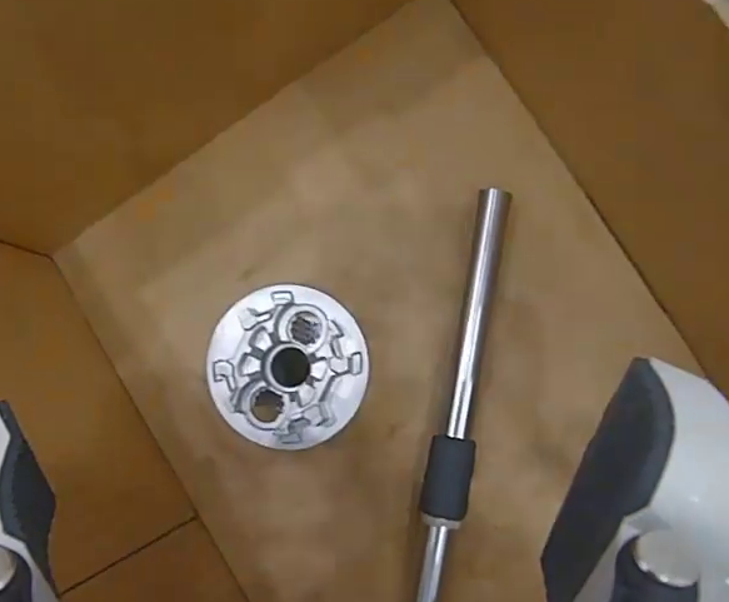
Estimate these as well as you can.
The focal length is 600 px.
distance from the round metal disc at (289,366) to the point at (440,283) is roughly 8 cm
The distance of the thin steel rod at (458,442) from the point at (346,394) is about 5 cm.
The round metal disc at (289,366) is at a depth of 27 cm.
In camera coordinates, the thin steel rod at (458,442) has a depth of 25 cm.
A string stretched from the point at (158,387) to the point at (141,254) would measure 6 cm.
